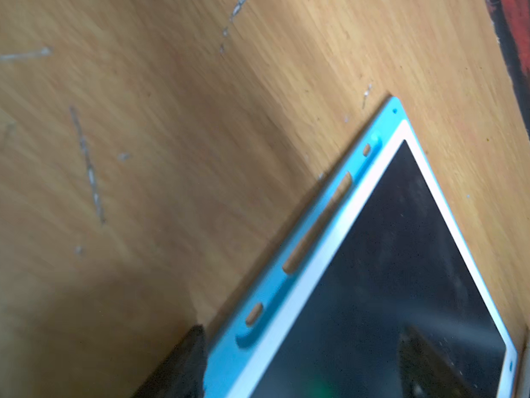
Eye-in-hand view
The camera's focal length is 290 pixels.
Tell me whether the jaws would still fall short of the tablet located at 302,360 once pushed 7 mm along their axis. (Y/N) Y.
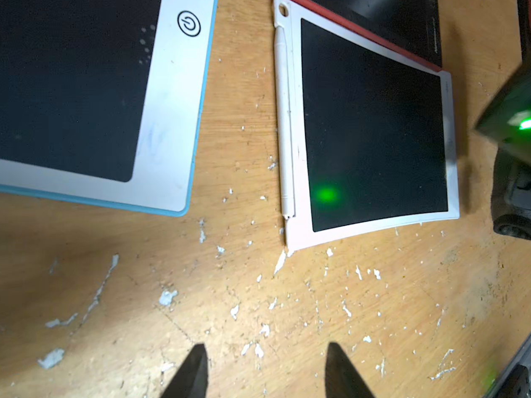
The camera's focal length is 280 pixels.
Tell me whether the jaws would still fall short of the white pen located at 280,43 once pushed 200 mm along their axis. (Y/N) N.
